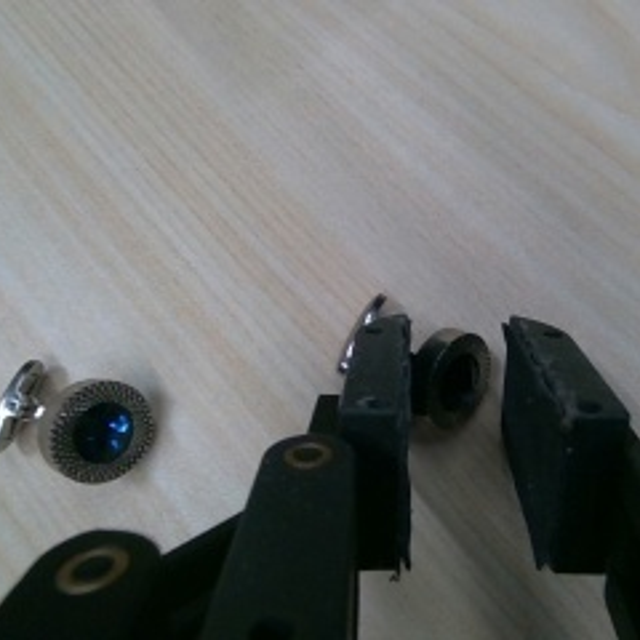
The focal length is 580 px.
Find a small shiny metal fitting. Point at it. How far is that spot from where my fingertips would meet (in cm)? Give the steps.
Where the fingertips would meet: at (445, 353), depth ~ 11.2 cm
Small shiny metal fitting: at (94, 422), depth ~ 10.3 cm
Forward = object depth - fingertip depth = 10.3 - 11.2 = -0.9 cm
Right of the fingertips ~ -6.3 cm
Down from the fingertips ~ 1.2 cm
Straight-line distance = sqrt(forward**2 + right**2 + down**2) = sqrt((-0.9)**2 + (-6.3)**2 + 1.2**2) = 6.5 cm
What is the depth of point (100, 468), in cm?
10.4
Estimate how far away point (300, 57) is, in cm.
13.3
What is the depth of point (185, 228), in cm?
12.3
